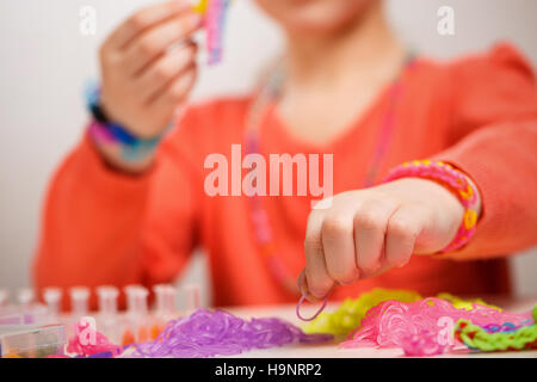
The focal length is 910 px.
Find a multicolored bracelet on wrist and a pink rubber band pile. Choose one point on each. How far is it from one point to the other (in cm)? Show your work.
Multicolored bracelet on wrist: pixel (451, 184), depth ~ 60.9 cm
Pink rubber band pile: pixel (423, 324), depth ~ 59.8 cm
Difference across the image ~ 9.4 cm
Depth difference = 60.9 - 59.8 = 1.1 cm
Distance = sqrt(difference across the image**2 + depth difference**2) = sqrt(9.4**2 + 1.1**2) = 9.5 cm
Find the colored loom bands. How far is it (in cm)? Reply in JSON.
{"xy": [221, 336], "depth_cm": 62.8}
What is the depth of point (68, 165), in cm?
83.3
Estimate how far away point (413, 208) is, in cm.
57.5
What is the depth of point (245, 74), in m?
0.854
